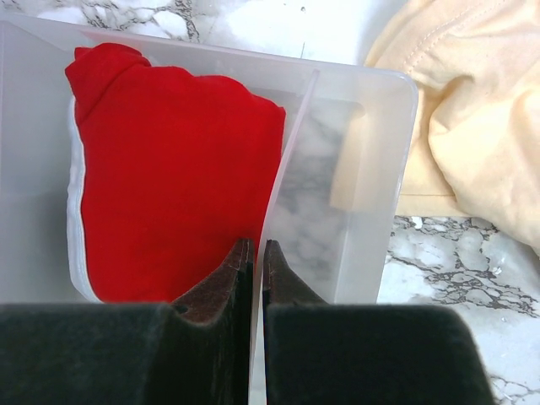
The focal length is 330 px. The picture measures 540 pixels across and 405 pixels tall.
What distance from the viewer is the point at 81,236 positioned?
0.148 meters

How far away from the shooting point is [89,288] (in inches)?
5.97

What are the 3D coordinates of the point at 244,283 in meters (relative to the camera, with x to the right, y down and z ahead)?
(-0.009, 0.025, 0.104)

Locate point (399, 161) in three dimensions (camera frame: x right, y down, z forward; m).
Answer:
(0.062, -0.021, 0.161)

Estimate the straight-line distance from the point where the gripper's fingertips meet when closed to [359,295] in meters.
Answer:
0.069

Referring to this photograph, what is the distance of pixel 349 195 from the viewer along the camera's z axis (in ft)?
0.577

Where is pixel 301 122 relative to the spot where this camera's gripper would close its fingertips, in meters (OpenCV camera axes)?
(0.021, -0.062, 0.021)

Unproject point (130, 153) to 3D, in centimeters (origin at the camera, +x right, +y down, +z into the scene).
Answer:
(-6.0, -2.2, 13.9)

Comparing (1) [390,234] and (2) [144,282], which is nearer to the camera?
(2) [144,282]

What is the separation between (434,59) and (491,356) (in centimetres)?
17.0

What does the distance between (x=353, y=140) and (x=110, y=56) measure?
0.118 m

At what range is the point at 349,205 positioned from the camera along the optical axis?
0.177 m

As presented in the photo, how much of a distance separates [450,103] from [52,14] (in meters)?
0.200

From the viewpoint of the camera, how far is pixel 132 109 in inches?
5.38

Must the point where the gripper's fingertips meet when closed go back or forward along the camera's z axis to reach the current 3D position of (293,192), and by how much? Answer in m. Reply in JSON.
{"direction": "forward", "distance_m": 0.027}

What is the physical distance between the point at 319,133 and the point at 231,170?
5.4 cm

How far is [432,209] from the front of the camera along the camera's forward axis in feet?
0.574

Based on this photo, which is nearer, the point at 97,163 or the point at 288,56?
the point at 97,163

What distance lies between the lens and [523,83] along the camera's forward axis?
15.7 cm

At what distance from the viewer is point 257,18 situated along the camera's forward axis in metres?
0.164

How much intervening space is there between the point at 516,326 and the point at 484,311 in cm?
2.2

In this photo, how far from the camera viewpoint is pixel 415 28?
14.2cm

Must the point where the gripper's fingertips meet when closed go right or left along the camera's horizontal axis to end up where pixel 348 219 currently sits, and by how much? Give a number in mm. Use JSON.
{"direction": "right", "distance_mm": 46}

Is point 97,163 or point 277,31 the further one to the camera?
point 277,31

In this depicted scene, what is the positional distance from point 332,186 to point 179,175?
0.079m
